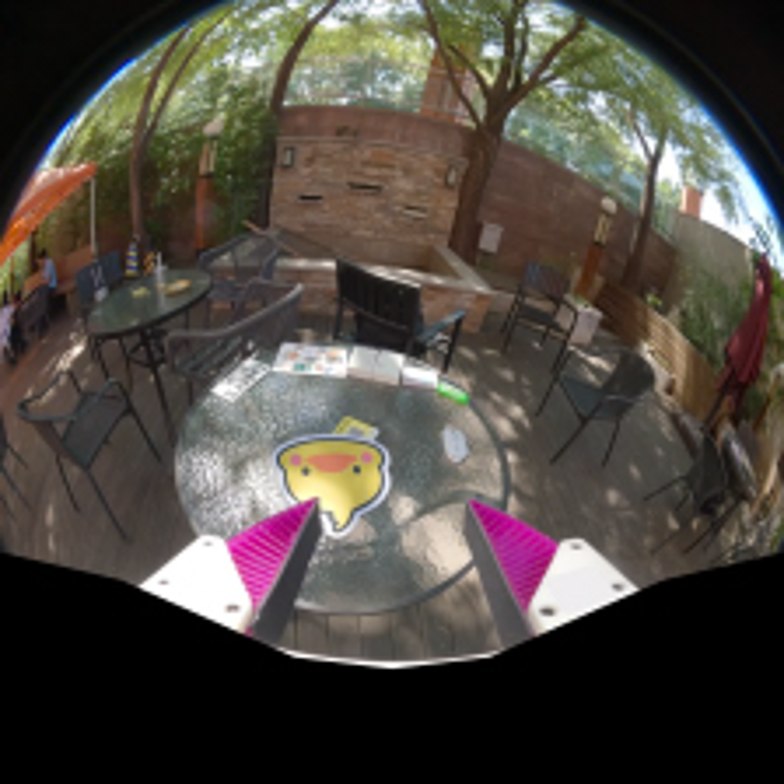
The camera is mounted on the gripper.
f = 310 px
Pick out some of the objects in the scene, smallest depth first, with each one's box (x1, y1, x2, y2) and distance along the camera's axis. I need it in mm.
1. white box: [525, 539, 637, 634], 70 mm
2. round glass table: [175, 371, 508, 612], 504 mm
3. yellow duck placemat: [273, 434, 392, 539], 595 mm
4. green packet: [438, 378, 469, 402], 862 mm
5. black metal chair: [164, 280, 304, 396], 980 mm
6. black metal chair: [332, 259, 466, 371], 1357 mm
7. black metal chair: [536, 346, 654, 466], 1507 mm
8. black metal chair: [196, 231, 280, 326], 2157 mm
9. black metal chair: [500, 262, 578, 368], 2736 mm
10. white box: [480, 224, 504, 252], 4178 mm

